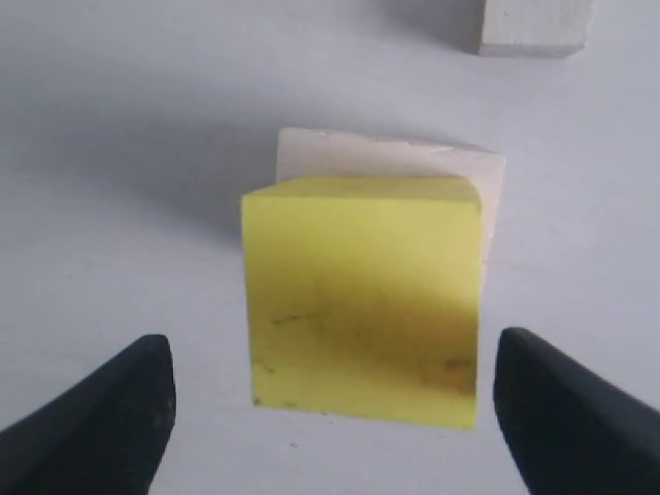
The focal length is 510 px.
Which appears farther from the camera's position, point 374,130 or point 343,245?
point 374,130

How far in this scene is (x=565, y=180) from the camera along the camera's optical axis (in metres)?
0.242

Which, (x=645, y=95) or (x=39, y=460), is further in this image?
(x=645, y=95)

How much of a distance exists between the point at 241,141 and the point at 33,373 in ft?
0.713

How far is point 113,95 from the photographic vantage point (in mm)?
291

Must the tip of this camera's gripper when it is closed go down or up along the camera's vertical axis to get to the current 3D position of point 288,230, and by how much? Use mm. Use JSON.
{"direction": "up", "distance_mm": 33}

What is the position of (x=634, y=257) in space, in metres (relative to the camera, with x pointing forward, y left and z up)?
(0.241, -0.144, -0.014)

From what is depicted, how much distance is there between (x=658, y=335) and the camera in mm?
244

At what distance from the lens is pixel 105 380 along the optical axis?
0.310 feet

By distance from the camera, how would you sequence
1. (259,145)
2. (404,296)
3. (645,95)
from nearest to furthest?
(404,296), (645,95), (259,145)

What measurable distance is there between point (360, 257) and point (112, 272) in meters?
0.234

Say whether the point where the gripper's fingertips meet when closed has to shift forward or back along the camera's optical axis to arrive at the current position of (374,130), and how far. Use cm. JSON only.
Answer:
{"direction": "forward", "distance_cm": 13.9}

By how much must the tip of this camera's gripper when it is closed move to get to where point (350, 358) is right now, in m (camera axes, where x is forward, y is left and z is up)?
(0.012, -0.004, 0.000)

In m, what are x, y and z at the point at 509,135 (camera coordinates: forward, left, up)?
(0.244, -0.087, 0.044)

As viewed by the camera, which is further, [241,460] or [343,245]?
[241,460]

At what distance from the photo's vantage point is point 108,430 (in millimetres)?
89

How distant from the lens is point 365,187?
0.149 metres

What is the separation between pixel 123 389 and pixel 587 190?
221 millimetres

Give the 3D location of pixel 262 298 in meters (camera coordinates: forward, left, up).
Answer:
(0.134, 0.017, -0.019)

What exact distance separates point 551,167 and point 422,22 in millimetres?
93

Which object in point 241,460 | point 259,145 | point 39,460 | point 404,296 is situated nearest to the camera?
point 39,460

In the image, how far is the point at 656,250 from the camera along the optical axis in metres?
0.238

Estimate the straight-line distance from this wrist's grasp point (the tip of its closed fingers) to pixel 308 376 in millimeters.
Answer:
18

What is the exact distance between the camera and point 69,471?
0.075 meters

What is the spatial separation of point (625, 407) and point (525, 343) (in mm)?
25

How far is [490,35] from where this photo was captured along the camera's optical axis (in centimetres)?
20.3
